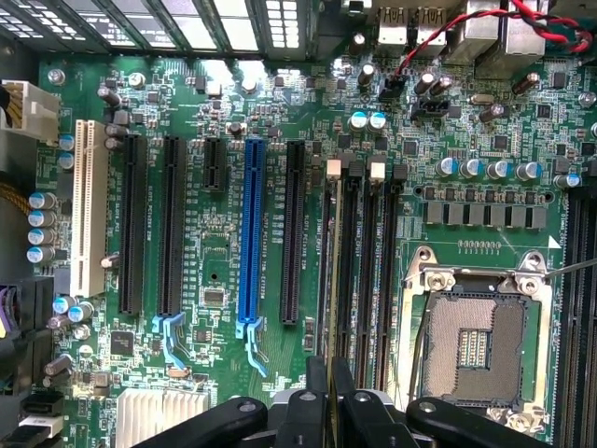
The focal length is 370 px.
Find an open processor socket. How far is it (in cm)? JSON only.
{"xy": [480, 345], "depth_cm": 18.8}
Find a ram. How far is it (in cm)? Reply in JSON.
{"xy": [328, 279], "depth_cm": 19.0}
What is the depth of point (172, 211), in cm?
18.7
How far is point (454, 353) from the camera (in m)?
0.189
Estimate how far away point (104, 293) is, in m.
0.192
